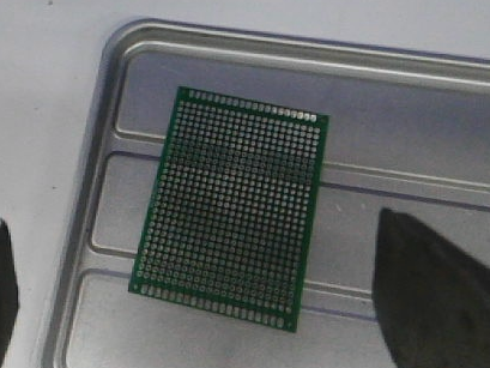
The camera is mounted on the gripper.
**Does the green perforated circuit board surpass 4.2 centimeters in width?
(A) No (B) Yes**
B

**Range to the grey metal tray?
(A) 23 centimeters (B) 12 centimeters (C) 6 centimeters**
A

